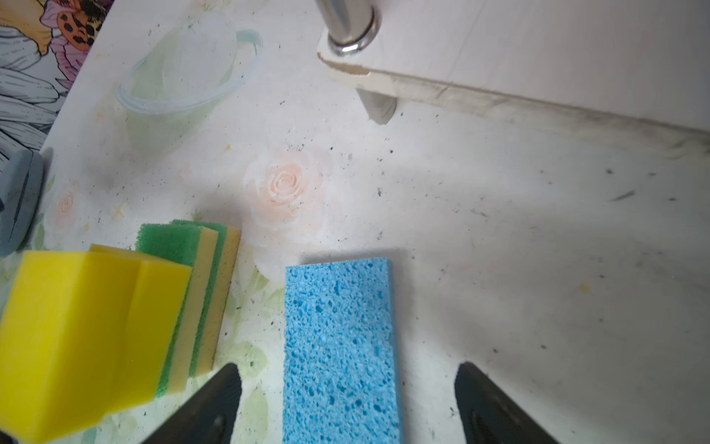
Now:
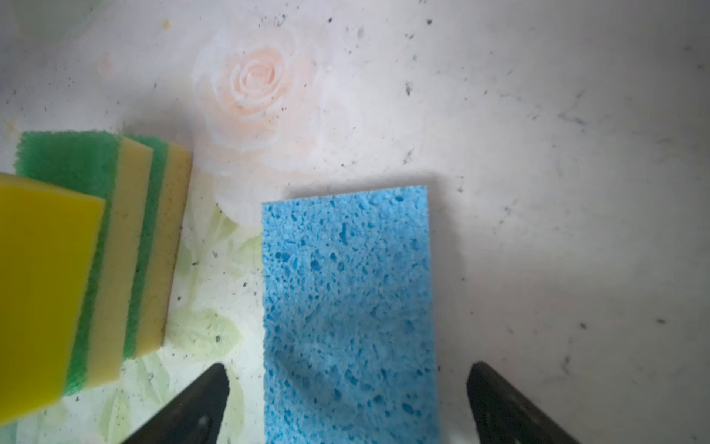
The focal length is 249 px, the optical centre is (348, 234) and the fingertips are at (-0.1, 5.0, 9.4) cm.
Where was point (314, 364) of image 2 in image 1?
[316, 378]
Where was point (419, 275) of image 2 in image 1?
[383, 315]
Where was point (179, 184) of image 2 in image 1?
[231, 252]
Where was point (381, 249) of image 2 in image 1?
[359, 298]
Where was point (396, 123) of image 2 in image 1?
[372, 213]
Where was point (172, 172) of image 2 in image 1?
[228, 245]
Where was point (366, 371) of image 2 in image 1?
[350, 382]
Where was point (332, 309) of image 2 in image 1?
[329, 338]
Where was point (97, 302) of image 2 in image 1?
[178, 334]
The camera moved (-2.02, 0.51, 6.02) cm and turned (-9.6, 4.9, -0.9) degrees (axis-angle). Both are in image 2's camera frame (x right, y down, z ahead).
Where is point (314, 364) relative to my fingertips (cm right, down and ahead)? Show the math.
In image 1: (316, 378)
Lens distortion: small, but non-square pixels can throw off triangulation
Estimated depth ≈ 10.8 cm
Right of the camera ≈ -1.5 cm
Down from the camera ≈ 5.2 cm
From the fingertips = (right, down, depth) - fingertips = (-1.5, 5.2, 10.8) - (-0.1, 5.0, 9.4) = (-1.4, 0.2, 1.4) cm
Between the fingers? maybe
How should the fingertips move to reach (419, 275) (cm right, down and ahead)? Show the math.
In image 1: (383, 315)
Lens distortion: small
Corrected for the turn = (383, 315) rotated by (9.6, -4.9, 0.9) degrees = (360, 271)
Shift in x = 360 - 419 = -59 px
Pixels from centre = 360 - 348 = 12 px
Depth = (focal length × move right - pixels from centre × move ahead) / shift = (249 × (-2.02) - 12 × 6.02) / (-59) = (-502.98 - 72.24) / (-59) = -575.22 / (-59) = 9.7 cm
Right of the camera = (x - centre x) × depth / focal length = (419 - 348) × 9.7 / 249 = 2.8 cm
Down from the camera = (y - centre y) × depth / focal length = (275 - 234) × 9.7 / 249 = 1.6 cm
From the fingertips = (right, down, depth) - fingertips = (2.8, 1.6, 9.7) - (-0.1, 5.0, 9.4) = (2.9, -3.4, 0.3) cm
Between the fingers? no
